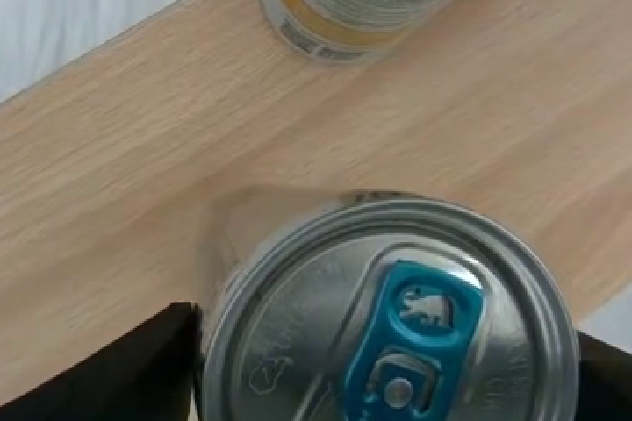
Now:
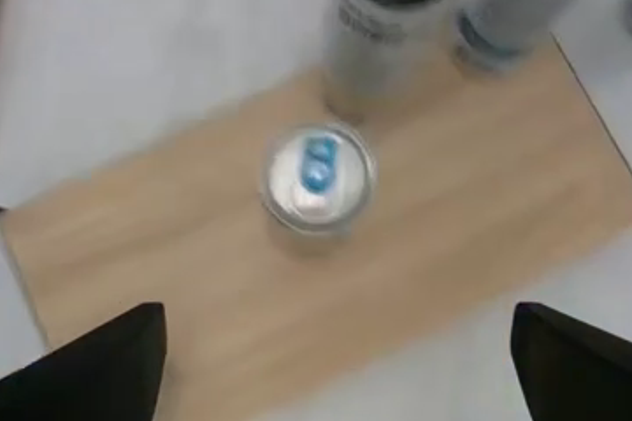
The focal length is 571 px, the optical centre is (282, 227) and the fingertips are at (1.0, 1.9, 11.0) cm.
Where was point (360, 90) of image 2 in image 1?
[375, 13]
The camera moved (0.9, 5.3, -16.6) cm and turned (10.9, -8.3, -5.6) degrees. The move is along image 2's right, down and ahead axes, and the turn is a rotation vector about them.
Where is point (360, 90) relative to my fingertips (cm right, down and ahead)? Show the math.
Same point in image 1: (375, 13)
Lens distortion: small
Without the rotation = (375, 13) rotated by (-10.9, 8.3, 5.6) degrees = (471, 138)
Shift in x = 471 - 360 = 111 px
Pixels from centre = 471 - 282 = 189 px
Depth = (focal length * move right - pixels from centre * move ahead) / shift = (571 * 0.9 - 189 * (-16.6)) / 111 = (513.9 - (-3137.4)) / 111 = 3651.3 / 111 = 32.9 cm
Right of the camera = (x - centre x) * depth / focal length = (360 - 282) * 32.9 / 571 = 4.5 cm
Down from the camera = (y - centre y) * depth / focal length = (90 - 227) * 32.9 / 571 = -7.9 cm
From the fingertips = (right, down, depth) - fingertips = (4.5, -7.9, 32.9) - (1.0, 1.9, 11.0) = (3.5, -9.8, 21.9) cm
Would closing now pinch that exact spot? no
